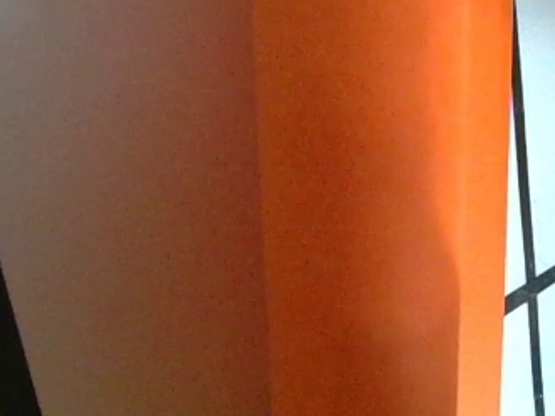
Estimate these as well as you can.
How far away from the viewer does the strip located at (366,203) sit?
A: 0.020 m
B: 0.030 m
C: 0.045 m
C: 0.045 m
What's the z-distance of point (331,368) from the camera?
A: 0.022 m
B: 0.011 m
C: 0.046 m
C: 0.046 m
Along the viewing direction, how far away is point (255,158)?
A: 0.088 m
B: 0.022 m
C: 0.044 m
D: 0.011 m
A: 0.088 m
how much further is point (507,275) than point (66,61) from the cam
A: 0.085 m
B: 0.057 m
B: 0.057 m
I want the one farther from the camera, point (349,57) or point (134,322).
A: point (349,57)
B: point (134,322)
B: point (134,322)
